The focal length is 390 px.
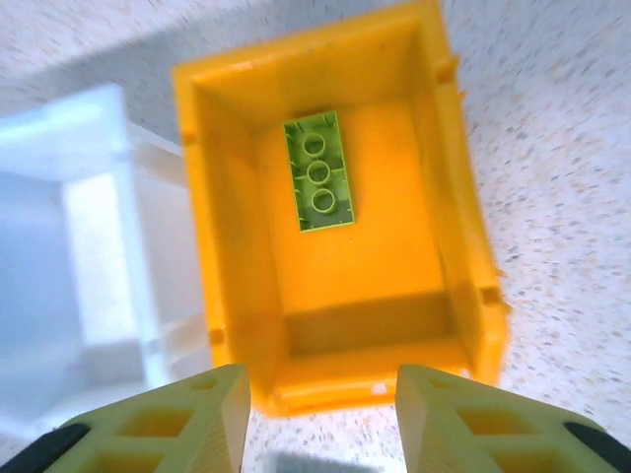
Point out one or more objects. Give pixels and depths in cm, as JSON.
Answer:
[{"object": "white bin", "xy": [99, 256], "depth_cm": 26.3}, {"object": "orange-yellow bin", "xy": [458, 246], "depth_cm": 16.1}, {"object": "lime green brick", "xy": [319, 183], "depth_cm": 21.3}]

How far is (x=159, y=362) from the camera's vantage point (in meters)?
0.171

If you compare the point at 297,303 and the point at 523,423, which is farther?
the point at 297,303

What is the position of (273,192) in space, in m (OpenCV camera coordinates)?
(-0.027, -0.030, 0.239)

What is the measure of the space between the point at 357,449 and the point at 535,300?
135 mm

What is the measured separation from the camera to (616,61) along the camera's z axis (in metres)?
0.211

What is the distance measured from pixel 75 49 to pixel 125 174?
0.171 metres

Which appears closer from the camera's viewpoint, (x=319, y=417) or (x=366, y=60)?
(x=366, y=60)

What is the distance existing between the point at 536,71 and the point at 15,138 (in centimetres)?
28.3

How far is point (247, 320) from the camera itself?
0.187m

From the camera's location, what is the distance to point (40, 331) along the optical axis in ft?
0.766

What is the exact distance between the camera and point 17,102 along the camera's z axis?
0.284m

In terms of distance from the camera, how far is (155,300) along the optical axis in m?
0.174

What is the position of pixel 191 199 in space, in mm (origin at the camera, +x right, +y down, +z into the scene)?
(-55, -18, 170)

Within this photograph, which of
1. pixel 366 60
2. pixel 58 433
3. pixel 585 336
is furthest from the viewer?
pixel 585 336

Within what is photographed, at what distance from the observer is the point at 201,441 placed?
5.9 cm

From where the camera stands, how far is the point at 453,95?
0.499 ft

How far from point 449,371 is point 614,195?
136 mm
